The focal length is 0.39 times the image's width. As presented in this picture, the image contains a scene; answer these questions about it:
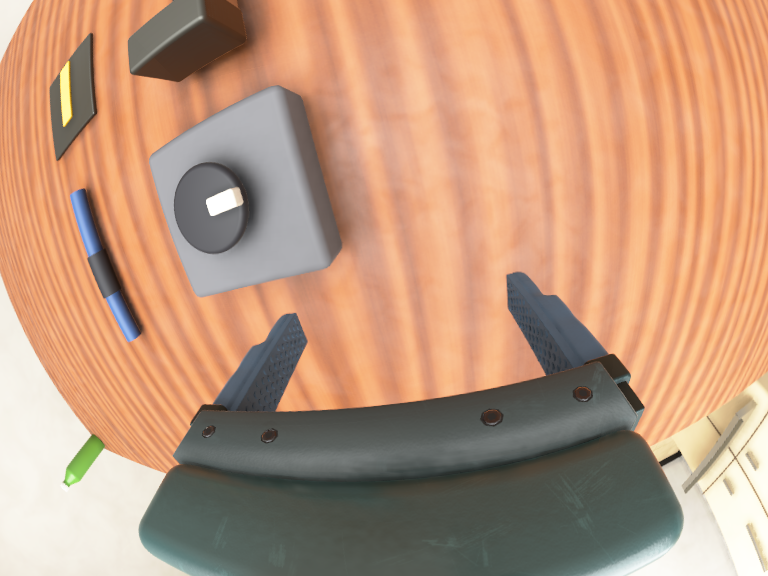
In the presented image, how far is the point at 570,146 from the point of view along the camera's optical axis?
0.196 m

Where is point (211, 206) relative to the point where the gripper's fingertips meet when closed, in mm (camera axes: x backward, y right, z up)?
(-10, -118, 63)

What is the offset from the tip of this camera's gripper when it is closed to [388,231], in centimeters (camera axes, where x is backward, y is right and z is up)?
(-9.1, -0.5, 5.9)

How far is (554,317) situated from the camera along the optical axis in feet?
0.315

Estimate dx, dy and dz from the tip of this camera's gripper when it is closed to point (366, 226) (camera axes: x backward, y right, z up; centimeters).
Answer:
(-9.1, -2.3, 6.3)

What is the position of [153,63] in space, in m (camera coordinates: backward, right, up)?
(-0.127, -0.170, 0.166)

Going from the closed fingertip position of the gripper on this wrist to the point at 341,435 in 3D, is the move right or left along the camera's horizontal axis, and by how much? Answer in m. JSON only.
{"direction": "left", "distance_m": 0.018}

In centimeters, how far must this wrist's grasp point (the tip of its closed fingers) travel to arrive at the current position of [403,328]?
13.3

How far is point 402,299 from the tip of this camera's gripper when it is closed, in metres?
0.117

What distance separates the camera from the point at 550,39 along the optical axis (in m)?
0.157

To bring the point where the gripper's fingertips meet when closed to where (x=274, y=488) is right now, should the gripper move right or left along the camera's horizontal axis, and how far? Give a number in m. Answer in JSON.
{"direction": "left", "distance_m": 0.030}

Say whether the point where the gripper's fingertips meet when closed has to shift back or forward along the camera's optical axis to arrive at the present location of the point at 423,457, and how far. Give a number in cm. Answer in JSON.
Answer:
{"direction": "back", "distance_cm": 10.3}

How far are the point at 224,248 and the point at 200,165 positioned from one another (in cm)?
6.0

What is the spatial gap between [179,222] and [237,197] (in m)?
0.061

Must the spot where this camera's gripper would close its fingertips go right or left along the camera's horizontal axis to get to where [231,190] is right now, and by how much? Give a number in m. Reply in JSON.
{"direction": "left", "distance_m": 0.101}

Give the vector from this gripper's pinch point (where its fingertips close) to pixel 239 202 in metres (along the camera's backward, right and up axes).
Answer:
(-0.013, -0.099, 0.065)

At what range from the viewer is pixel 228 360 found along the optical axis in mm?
325

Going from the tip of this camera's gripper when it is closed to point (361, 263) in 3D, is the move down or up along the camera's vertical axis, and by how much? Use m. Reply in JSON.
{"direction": "up", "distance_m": 0.033}

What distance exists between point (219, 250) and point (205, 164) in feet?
0.199

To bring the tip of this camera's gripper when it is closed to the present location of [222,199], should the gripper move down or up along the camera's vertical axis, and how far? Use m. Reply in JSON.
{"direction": "up", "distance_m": 0.067}
